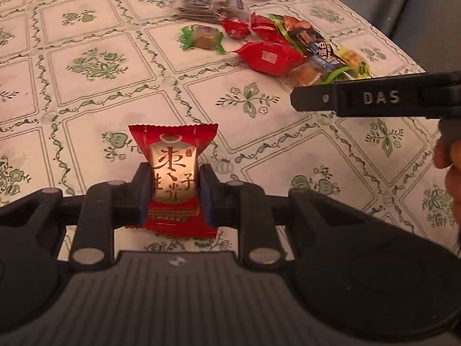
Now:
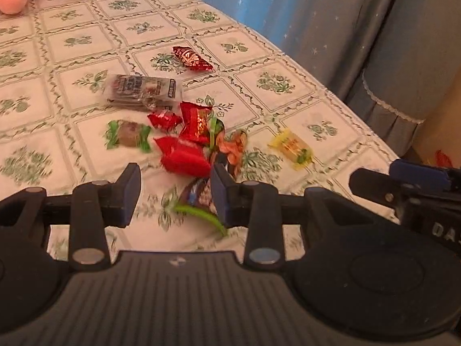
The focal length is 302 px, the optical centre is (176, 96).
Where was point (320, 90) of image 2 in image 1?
[366, 25]
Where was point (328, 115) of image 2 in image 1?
[376, 44]
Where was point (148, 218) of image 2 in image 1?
[233, 106]
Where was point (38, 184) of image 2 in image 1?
[114, 79]
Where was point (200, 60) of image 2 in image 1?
out of view
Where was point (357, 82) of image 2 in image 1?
hidden
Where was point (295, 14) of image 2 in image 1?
out of view
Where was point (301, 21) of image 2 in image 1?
out of view
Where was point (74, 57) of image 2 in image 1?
out of view
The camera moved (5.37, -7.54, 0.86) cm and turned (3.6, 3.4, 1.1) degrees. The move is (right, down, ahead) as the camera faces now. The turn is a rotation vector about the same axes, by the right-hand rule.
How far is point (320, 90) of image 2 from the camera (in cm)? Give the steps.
In image 1: (366, 25)
Lens distortion: too large to triangulate
Depth ≈ 37.0 cm
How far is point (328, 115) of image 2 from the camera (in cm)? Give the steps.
In image 1: (376, 44)
Lens distortion: too large to triangulate
Depth ≈ 33.5 cm
